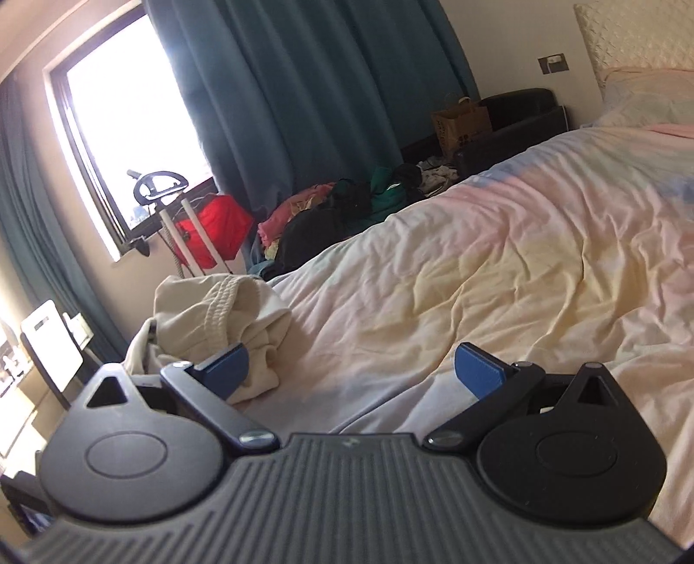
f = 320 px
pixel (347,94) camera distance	58.9 inches.
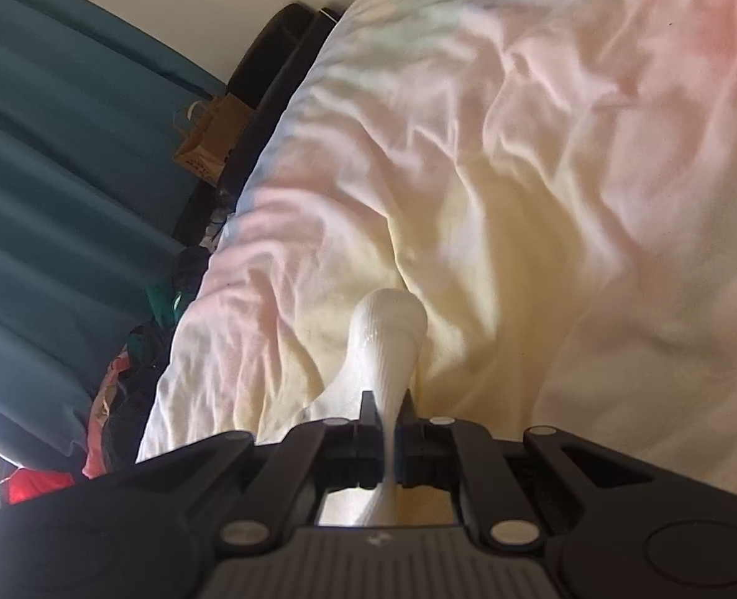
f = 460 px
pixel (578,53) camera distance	8.2 inches.
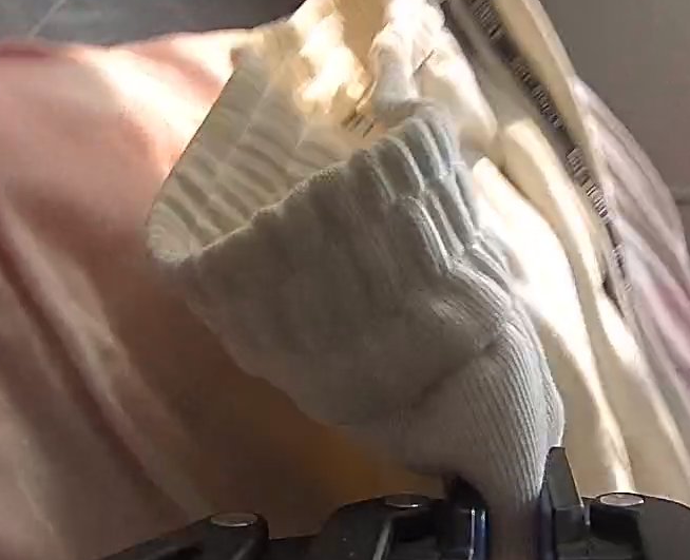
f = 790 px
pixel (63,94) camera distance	8.4 inches.
